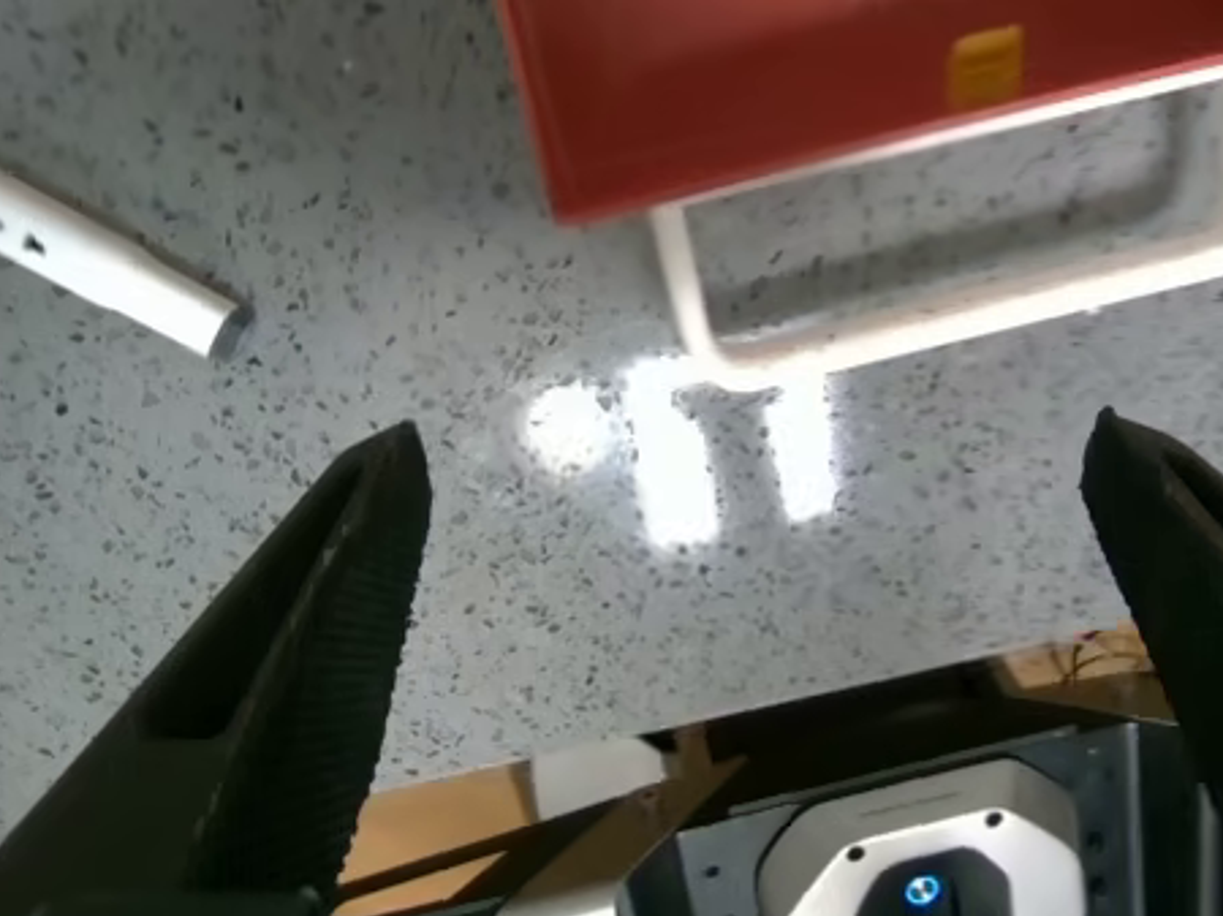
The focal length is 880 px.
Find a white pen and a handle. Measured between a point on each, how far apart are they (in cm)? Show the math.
White pen: at (36, 221), depth ≈ 19.3 cm
Handle: at (977, 297), depth ≈ 21.2 cm
Difference across the image ≈ 21.5 cm
Depth difference = 21.2 − 19.3 = 1.9 cm
Total distance = √(difference across the image² + depth difference²) = √(21.5² + 1.9²) = 21.6 cm
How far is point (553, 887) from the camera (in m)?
0.346
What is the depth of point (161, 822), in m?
0.065
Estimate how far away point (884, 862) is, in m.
0.366
